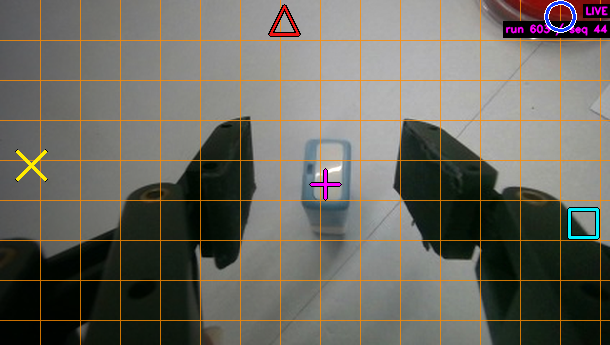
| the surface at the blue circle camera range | 15.6 cm. |
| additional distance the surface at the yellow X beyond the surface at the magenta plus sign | 7.7 cm. |
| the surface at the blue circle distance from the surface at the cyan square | 10.3 cm. |
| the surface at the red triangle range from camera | 18.5 cm. |
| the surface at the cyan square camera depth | 13.8 cm. |
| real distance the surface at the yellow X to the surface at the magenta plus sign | 17.3 cm. |
